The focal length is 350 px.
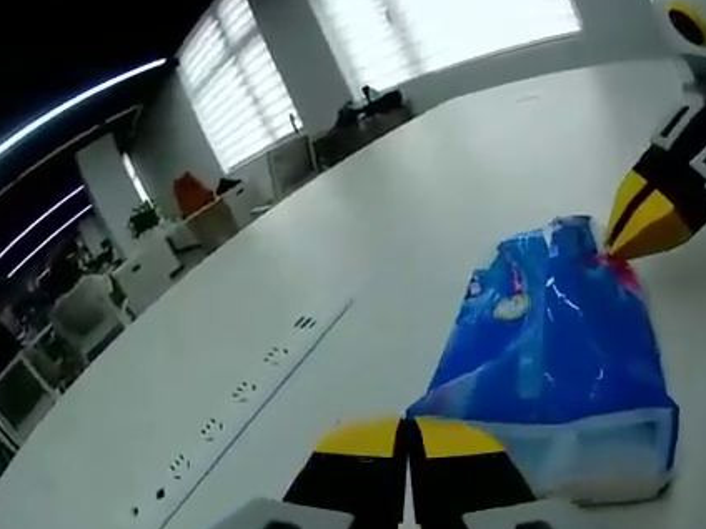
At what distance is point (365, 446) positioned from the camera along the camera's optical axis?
89 mm

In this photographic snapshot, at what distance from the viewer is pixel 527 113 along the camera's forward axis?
25.35 inches

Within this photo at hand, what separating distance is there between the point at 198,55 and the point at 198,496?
4.325 meters

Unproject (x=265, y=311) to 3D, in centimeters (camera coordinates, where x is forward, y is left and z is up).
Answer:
(38.8, 9.9, -5.3)

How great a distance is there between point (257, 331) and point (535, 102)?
812 millimetres

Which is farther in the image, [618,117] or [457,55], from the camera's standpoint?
[457,55]

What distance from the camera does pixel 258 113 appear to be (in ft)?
10.479

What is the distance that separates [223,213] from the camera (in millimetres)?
2853

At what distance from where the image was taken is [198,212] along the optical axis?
276.0 centimetres

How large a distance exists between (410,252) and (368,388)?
16.7 cm

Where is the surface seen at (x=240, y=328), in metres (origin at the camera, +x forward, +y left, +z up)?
(0.381, 0.128, -0.072)

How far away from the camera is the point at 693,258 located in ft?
0.480

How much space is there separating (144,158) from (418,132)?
5554 millimetres

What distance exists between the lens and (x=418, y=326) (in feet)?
0.795

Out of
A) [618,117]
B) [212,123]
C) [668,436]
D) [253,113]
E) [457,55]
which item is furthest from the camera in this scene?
[212,123]

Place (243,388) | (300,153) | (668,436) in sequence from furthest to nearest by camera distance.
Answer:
(300,153), (243,388), (668,436)

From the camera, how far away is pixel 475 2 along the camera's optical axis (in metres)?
1.595

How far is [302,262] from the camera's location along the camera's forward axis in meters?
0.466

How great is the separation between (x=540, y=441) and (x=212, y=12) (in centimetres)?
412.9

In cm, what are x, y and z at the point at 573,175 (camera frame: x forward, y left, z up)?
(31.7, -23.4, 9.7)

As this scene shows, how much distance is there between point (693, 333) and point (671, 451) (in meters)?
0.093

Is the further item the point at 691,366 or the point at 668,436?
the point at 691,366

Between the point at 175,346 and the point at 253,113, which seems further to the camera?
the point at 253,113
